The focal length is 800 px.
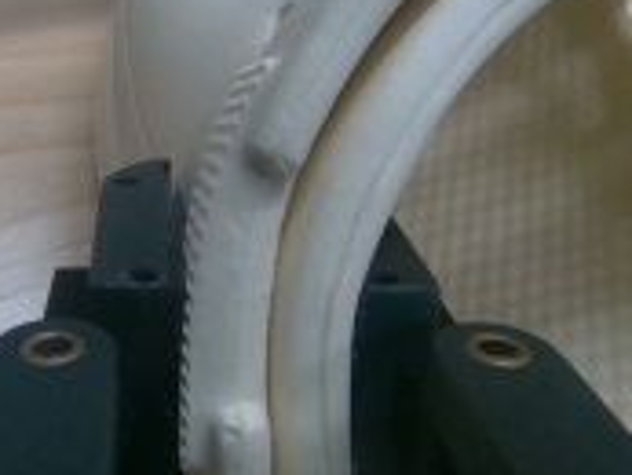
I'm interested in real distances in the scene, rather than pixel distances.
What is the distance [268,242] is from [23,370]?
1.03 inches

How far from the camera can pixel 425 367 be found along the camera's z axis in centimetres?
8.3

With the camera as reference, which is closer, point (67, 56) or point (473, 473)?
point (473, 473)

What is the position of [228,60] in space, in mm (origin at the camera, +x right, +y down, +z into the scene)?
(-14, -28, 124)

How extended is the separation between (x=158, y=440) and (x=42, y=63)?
123 mm

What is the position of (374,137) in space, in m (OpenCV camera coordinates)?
(0.005, -0.010, 0.079)

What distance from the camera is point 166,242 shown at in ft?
0.288

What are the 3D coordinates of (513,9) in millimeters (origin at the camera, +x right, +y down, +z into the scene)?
(19, -22, 81)

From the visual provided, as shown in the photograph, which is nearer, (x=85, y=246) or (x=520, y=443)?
(x=520, y=443)

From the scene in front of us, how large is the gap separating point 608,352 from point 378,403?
0.106m

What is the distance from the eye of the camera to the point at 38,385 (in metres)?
0.067

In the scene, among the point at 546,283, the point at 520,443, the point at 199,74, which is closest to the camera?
the point at 520,443

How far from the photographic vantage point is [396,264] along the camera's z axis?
8.8 cm

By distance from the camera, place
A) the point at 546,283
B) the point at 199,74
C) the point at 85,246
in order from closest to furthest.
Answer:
the point at 199,74, the point at 85,246, the point at 546,283

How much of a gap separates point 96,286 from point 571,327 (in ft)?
0.413

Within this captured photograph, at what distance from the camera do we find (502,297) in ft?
0.595

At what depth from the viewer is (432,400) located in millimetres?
77

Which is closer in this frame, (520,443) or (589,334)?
(520,443)

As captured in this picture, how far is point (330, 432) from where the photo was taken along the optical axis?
0.078 m

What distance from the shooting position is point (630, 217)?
181 millimetres

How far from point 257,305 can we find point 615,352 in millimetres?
120

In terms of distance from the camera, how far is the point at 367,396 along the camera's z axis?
85 millimetres
